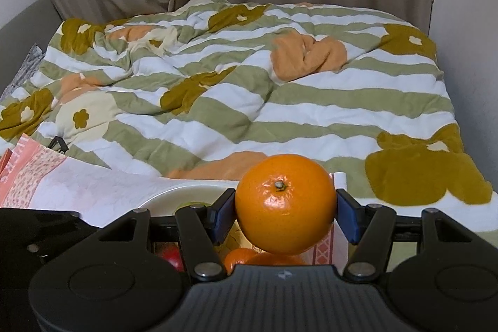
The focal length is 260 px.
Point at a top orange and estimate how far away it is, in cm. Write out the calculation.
Pixel: (286, 196)
Edges: (235, 204), (336, 204)
Apparent size = 336 − 235 = 101 px
Actual size ≈ 4.9 cm
Depth = focal length × actual size / apparent size = 260 × 4.9 / 101 = 12.6 cm
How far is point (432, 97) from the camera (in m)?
0.58
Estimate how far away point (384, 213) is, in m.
0.09
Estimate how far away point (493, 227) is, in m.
0.28
